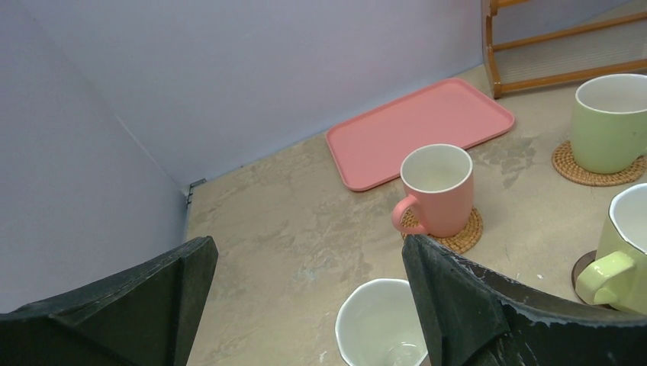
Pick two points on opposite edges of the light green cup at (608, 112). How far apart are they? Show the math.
Actual size ~ 12.0 cm
Opposite edges: (608, 75), (608, 173)
Size in the image = 173 - 75 = 98 px
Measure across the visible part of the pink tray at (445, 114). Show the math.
Actual size ~ 30.9 cm
Opposite edges: (336, 163), (490, 99)
Size in the image = sqrt((490 - 336)**2 + (163 - 99)**2) = 167 px
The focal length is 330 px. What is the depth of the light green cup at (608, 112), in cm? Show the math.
Distance = focal length * actual size / size in the image = 330 * 12.0 / 98 = 40.4 cm
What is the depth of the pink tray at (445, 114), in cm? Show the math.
Distance = focal length * actual size / size in the image = 330 * 30.9 / 167 = 61.1 cm
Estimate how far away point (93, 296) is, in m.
0.08
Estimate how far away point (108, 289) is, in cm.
8.3
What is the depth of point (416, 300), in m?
0.14
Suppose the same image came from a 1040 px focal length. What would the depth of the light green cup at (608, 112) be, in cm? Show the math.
Distance = focal length * actual size / size in the image = 1040 * 12.0 / 98 = 127.3 cm
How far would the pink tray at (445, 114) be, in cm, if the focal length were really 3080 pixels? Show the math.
Distance = focal length * actual size / size in the image = 3080 * 30.9 / 167 = 569.9 cm
